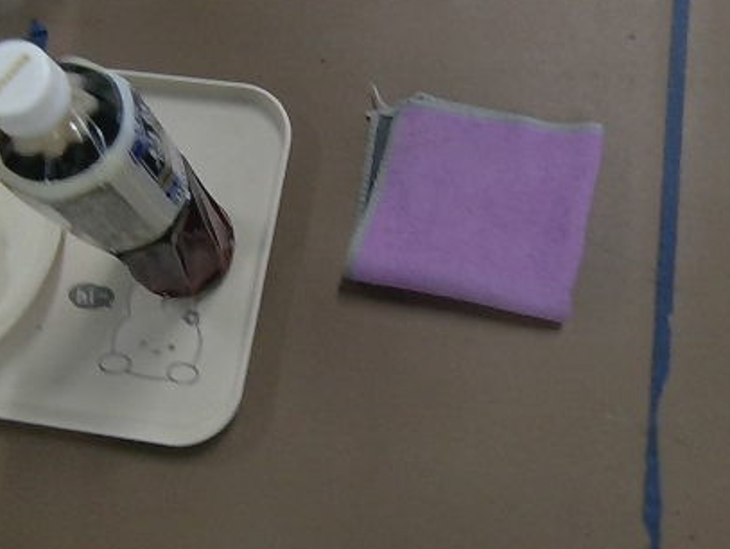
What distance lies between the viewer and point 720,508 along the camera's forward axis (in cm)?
43.6

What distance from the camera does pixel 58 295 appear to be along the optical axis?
1.620 ft

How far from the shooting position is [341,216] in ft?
1.622

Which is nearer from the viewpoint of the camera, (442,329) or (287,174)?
(442,329)

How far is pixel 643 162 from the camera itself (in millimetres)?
489

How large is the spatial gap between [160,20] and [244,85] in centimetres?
8.0

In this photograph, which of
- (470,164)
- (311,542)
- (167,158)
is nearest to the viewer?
(167,158)

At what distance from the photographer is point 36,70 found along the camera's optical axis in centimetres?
32.0

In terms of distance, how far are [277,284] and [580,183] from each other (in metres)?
0.183

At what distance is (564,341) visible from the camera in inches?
18.31

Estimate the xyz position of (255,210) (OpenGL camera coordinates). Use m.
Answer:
(-0.065, 0.038, -0.498)

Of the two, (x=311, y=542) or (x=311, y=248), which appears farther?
(x=311, y=248)

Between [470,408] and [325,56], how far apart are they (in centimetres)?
23.5

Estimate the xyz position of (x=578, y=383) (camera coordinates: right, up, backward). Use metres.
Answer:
(0.119, -0.060, -0.458)

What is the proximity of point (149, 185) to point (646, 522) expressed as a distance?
1.009ft

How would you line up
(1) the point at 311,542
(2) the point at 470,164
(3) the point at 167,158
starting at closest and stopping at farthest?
(3) the point at 167,158
(1) the point at 311,542
(2) the point at 470,164

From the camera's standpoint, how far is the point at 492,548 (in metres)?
0.439

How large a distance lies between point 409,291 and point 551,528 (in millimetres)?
152

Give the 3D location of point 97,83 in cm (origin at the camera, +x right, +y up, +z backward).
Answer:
(-11.1, 7.9, -34.8)

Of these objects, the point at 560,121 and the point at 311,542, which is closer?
the point at 311,542

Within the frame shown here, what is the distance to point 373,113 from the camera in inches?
20.02

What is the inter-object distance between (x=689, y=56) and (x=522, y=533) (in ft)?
0.979

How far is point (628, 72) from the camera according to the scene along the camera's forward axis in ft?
1.653
